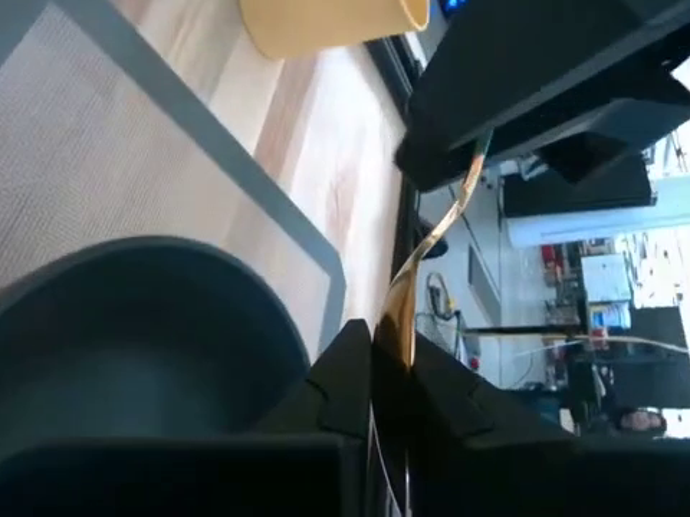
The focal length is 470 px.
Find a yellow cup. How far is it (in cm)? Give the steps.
Pixel: (296, 28)
Endpoints: (247, 29), (421, 29)
Size in the image = 421 − 247 = 174 px
Actual size ≈ 11.1 cm
Depth = focal length × actual size / size in the image = 470 × 11.1 / 174 = 30.0 cm
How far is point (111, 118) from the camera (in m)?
0.204
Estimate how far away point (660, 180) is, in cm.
495.0
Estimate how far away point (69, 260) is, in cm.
11.5
